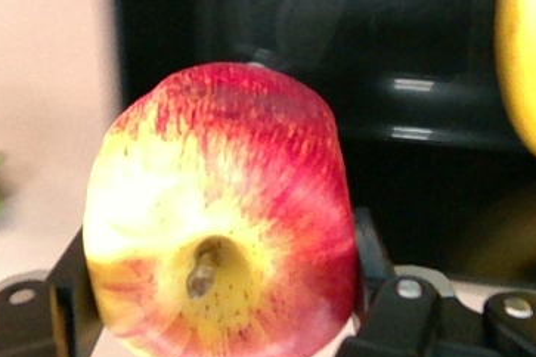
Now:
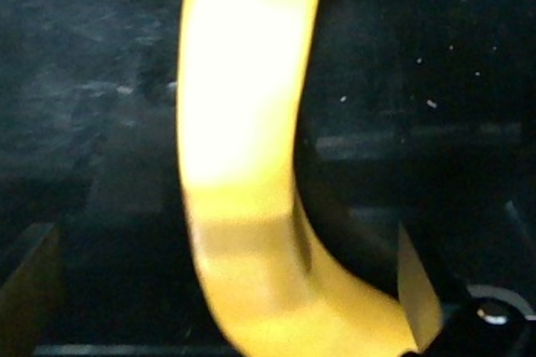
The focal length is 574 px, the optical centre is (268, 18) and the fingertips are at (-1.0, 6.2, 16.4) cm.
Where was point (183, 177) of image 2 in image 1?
[519, 3]
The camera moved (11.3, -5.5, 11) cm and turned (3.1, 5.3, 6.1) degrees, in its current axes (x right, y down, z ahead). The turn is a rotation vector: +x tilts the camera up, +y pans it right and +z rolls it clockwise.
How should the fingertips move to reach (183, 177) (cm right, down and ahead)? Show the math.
Match in image 1: (519, 3)
Lens distortion: small
Corrected for the turn = (519, 3) rotated by (-3.1, -5.3, -6.1) degrees = (457, 11)
Shift in x = 457 − 183 = 274 px
Pixels from centre = 457 − 268 = 189 px
Depth = (focal length × move right − pixels from centre × move ahead) / shift = (574 × 11.3 − 189 × 11) / 274 = (6486.2 − 2079) / 274 = 4407.2 / 274 = 16.1 cm
Right of the camera = (x − centre x) × depth / focal length = (183 − 268) × 16.1 / 574 = -2.4 cm
Down from the camera = (y − centre y) × depth / focal length = (177 − 18) × 16.1 / 574 = 4.5 cm
Offset = (right, down, depth) − fingertips = (-2.4, 4.5, 16.1) − (-1.0, 6.2, 16.4) = (-1.4, -1.7, -0.3) cm
Would closing now pinch that exact spot? maybe
